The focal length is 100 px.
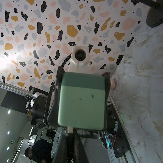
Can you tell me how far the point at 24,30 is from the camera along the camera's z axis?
1.830 feet

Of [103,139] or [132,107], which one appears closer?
[132,107]

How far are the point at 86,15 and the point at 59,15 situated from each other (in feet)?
0.461

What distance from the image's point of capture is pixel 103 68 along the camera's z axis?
0.660 metres

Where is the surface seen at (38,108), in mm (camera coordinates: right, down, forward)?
(-101, 58, 225)

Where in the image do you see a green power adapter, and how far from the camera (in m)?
(82, 101), 0.088 m

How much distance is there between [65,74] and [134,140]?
0.341 m

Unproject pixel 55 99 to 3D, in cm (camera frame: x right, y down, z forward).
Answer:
(-2.9, 1.8, 10.7)

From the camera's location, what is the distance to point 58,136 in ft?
2.677

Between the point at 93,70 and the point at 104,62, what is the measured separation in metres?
0.081

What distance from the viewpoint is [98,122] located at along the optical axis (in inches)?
3.45

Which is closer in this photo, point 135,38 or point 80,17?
point 135,38

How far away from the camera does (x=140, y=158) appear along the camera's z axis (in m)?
0.294

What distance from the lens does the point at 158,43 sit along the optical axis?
0.365m

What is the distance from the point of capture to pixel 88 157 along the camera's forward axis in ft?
1.821

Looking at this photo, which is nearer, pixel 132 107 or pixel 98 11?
pixel 132 107

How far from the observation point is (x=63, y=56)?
628mm

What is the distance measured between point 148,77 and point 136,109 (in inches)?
4.17
